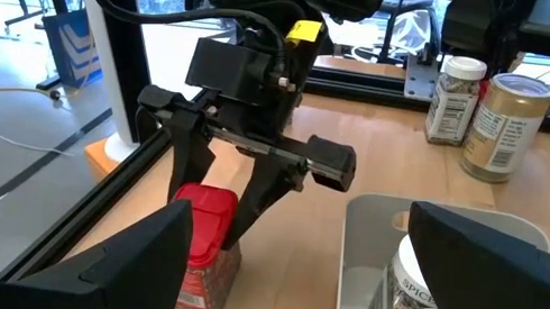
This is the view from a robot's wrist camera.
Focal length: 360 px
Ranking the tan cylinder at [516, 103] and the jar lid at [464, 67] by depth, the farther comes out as the jar lid.
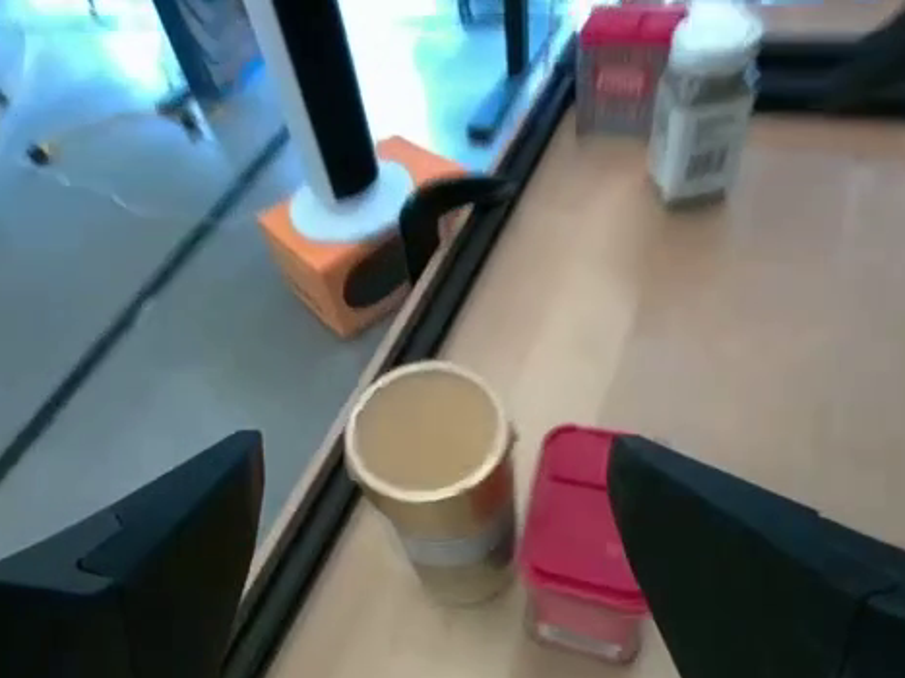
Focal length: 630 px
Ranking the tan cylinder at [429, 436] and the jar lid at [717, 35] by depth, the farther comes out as the jar lid.
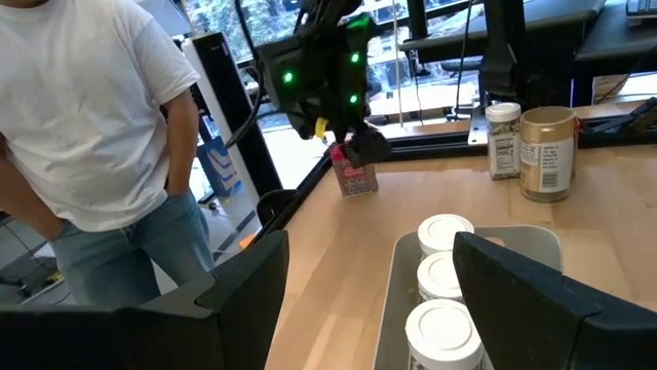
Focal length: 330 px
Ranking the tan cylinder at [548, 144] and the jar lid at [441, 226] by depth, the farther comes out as the tan cylinder.
